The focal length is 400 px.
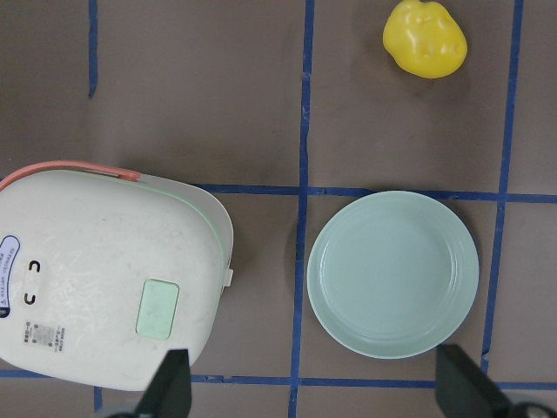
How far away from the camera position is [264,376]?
0.51 m

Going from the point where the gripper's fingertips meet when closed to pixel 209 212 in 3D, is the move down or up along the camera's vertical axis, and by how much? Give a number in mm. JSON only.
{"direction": "up", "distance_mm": 54}

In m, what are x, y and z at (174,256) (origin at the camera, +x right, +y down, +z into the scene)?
(-0.082, 0.037, 0.301)

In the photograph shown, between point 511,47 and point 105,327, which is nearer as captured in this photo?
point 105,327

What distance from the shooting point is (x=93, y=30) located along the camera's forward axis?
1.497 feet

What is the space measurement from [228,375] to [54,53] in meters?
0.44

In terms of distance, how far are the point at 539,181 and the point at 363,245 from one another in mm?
226

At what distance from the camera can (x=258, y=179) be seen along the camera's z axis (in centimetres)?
47.9

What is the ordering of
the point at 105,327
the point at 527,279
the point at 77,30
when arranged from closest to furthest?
the point at 105,327, the point at 77,30, the point at 527,279

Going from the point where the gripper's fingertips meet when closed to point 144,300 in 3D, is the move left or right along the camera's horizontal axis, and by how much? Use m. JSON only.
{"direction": "left", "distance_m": 0.116}

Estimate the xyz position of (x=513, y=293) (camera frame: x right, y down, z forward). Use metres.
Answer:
(0.286, 0.108, 0.500)

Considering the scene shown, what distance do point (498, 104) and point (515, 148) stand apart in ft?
0.19

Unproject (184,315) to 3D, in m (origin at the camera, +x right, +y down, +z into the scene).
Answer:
(-0.076, 0.084, 0.308)

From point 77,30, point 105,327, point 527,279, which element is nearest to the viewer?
point 105,327

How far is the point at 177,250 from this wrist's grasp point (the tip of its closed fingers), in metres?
0.17

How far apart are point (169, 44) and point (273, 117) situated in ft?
0.47

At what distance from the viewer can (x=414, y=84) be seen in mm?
468

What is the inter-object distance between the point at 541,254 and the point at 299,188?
12.22 inches

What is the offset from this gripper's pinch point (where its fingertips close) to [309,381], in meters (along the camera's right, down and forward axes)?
(0.022, 0.162, 0.349)

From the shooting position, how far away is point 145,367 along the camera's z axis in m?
0.31

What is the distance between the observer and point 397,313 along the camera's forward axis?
0.49m

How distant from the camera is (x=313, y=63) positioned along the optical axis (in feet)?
1.52

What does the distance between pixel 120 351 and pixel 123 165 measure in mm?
240

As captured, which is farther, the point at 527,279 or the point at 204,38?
the point at 527,279

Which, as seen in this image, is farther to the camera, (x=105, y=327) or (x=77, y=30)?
(x=77, y=30)

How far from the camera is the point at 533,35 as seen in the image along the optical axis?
46.3 cm

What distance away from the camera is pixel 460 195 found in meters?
0.48
